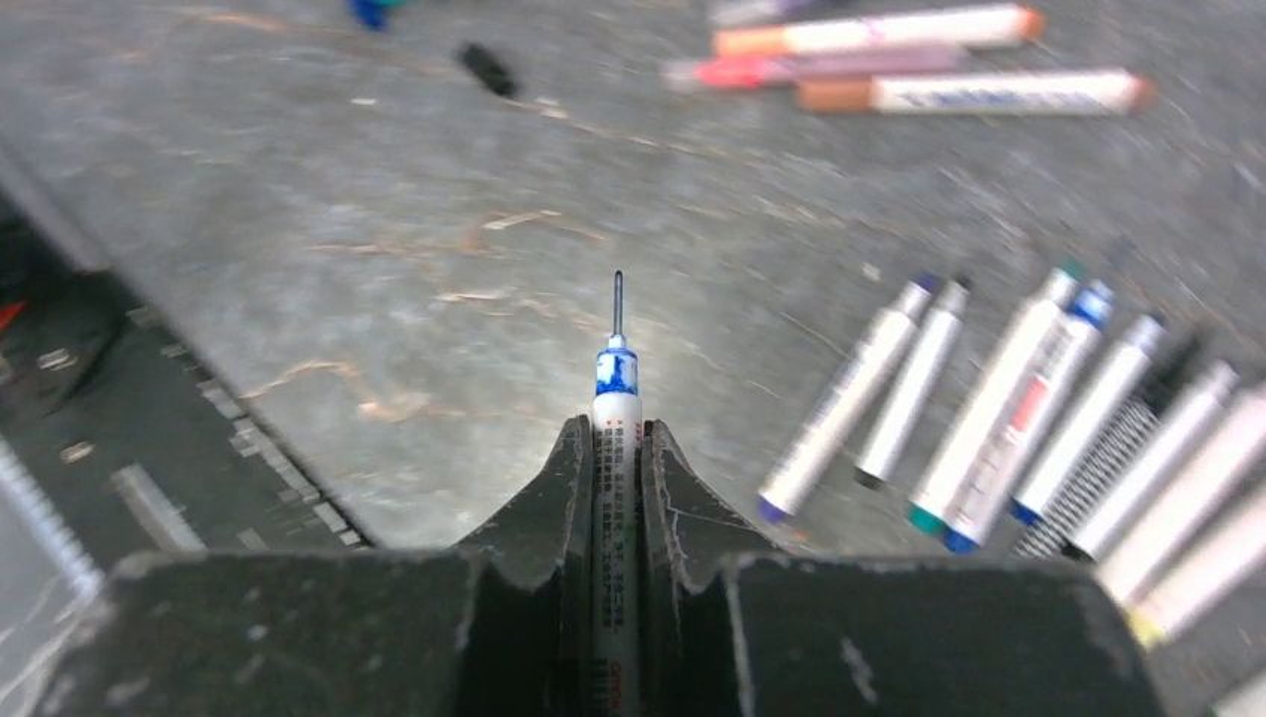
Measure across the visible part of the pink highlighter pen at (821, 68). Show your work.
Actual span ~ 12.2 cm
Edge pixels: (663, 77), (963, 60)
Span in pixels = sqrt((963 - 663)**2 + (77 - 60)**2) = 300 px
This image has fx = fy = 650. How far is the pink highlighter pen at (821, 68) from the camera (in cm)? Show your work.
Depth = focal length * actual span / span in pixels = 650 * 12.2 / 300 = 26.4 cm
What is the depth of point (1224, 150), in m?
0.229
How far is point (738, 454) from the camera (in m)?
0.259
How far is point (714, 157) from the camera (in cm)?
27.9
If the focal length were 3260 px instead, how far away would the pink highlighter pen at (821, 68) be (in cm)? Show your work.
Depth = focal length * actual span / span in pixels = 3260 * 12.2 / 300 = 132.6 cm
